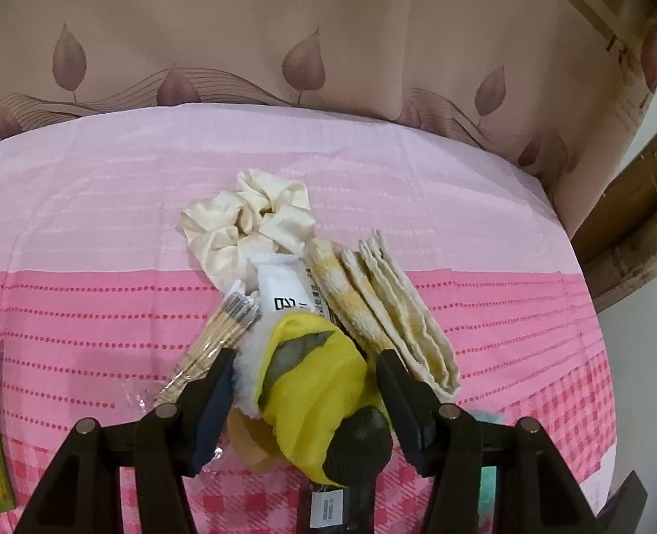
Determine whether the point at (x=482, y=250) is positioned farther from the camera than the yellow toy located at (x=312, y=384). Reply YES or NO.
YES
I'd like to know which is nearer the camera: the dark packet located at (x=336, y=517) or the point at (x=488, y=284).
The dark packet located at (x=336, y=517)
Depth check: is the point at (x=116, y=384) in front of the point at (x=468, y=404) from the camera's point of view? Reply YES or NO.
YES
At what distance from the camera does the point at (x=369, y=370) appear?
11.3 cm
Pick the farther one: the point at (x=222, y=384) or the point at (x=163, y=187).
The point at (x=163, y=187)
